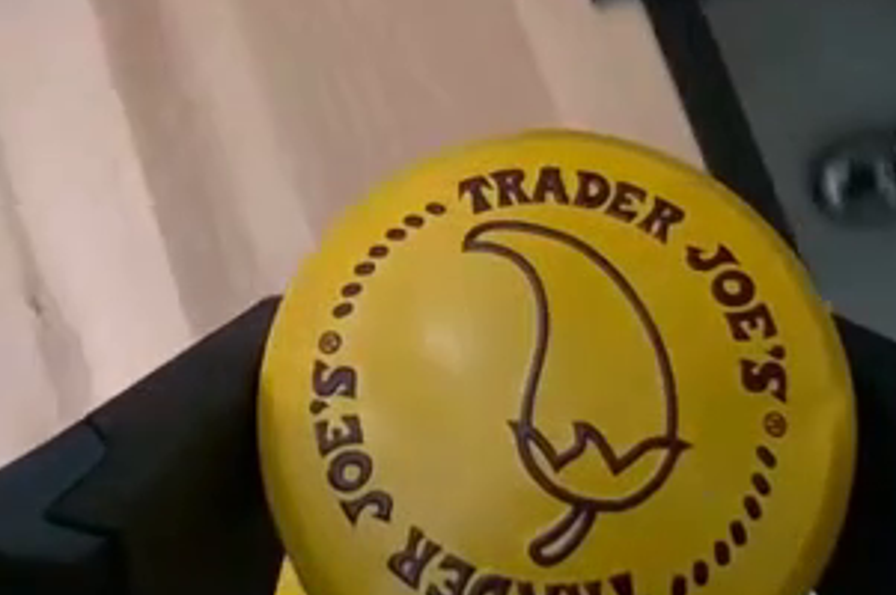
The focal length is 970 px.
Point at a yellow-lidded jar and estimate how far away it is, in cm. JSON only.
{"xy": [552, 415], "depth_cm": 7.5}
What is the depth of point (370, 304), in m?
0.081
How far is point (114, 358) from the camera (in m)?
0.311
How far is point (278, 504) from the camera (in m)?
0.078
